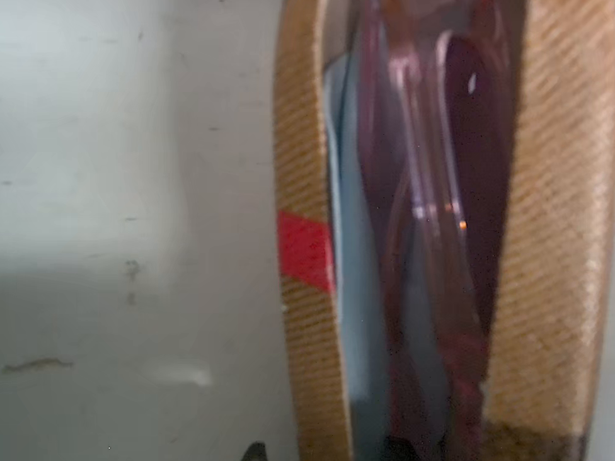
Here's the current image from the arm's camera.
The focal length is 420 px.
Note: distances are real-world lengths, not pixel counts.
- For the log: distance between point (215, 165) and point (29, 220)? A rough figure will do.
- 4 centimeters
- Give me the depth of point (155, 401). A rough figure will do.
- 10 centimeters
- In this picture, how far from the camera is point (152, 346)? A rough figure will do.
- 10 centimeters
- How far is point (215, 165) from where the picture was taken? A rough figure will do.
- 10 centimeters
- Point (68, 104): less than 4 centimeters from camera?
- nope
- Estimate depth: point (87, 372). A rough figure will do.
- 9 centimeters
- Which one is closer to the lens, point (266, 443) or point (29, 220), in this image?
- point (29, 220)
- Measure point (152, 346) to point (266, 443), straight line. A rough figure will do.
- 4 centimeters
